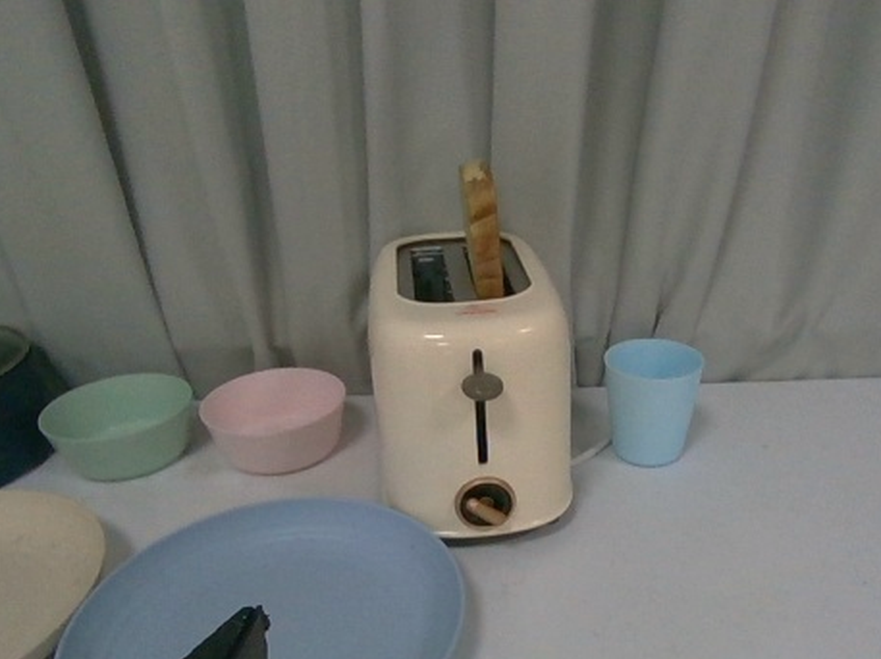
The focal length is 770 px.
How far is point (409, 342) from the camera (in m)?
0.47
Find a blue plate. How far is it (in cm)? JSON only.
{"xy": [359, 588], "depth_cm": 49.2}
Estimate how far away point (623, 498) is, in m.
0.58
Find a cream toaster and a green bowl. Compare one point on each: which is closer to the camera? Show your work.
Cream toaster: at (471, 372), depth ≈ 46.6 cm
Green bowl: at (110, 440), depth ≈ 58.9 cm
Comparison: 46.6 < 58.9
Closer to the camera: cream toaster
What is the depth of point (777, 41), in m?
0.56
